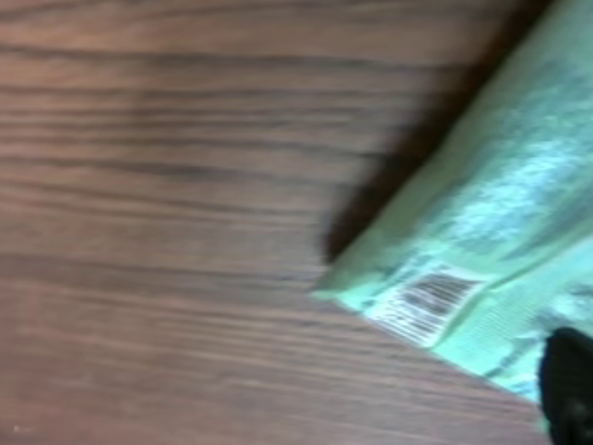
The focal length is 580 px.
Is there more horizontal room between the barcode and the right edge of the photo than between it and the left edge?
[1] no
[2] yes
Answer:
1
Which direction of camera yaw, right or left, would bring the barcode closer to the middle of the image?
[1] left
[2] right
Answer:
2
